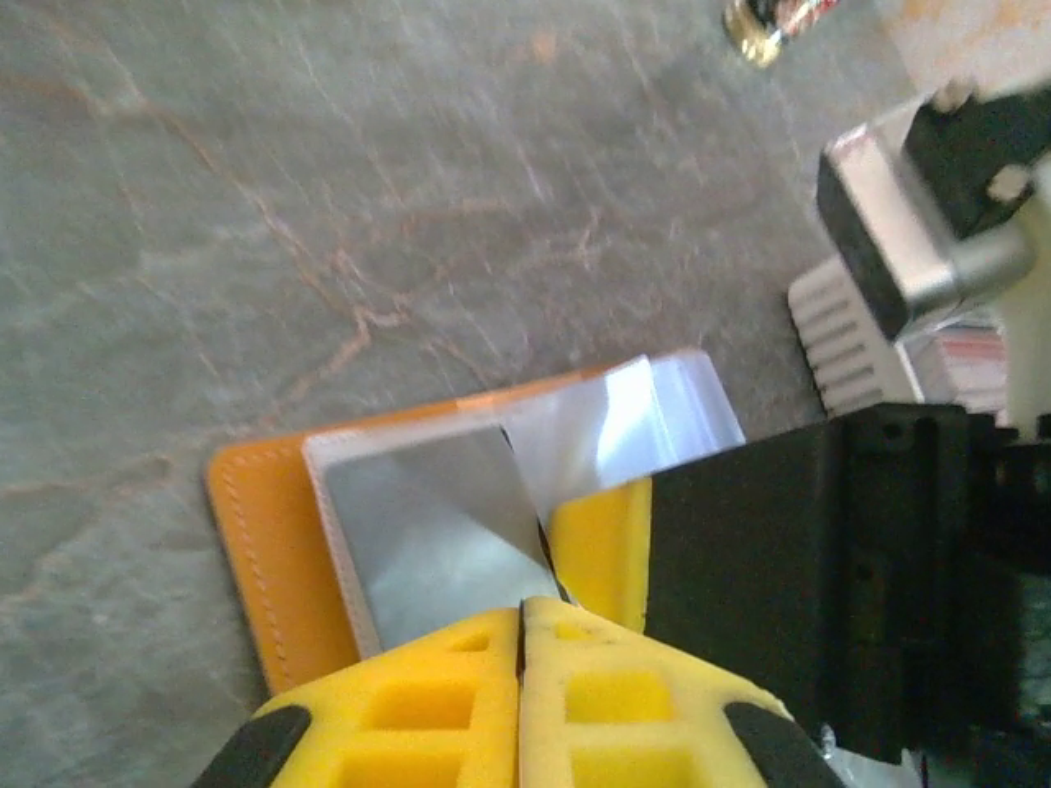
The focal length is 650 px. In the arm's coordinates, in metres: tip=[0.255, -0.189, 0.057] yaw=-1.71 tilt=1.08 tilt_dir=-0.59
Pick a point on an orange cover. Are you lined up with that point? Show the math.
Orange cover: at (260, 491)
Where the gripper would land if it went straight down: (377, 656)
Offset right in the picture ≈ -0.028 m
Offset up in the picture ≈ 0.028 m
Picture right, in the arm's axes = (cos(yaw), sin(yaw)) = (cos(-1.71), sin(-1.71)) = (-0.139, -0.990)
Picture up, in the arm's axes = (-sin(yaw), cos(yaw)) = (0.990, -0.139)
Move = offset right · picture right + offset up · picture up = -0.028 · (-0.139, -0.990) + 0.028 · (0.990, -0.139) = (0.032, 0.024) m
Goal = tip + move = (0.255, -0.189) + (0.032, 0.024) = (0.287, -0.165) m
Distance to move = √(0.032² + 0.024²) = 0.040 m
Lined up (within 0.02 m)? 0.040 ≥ 0.02, so no
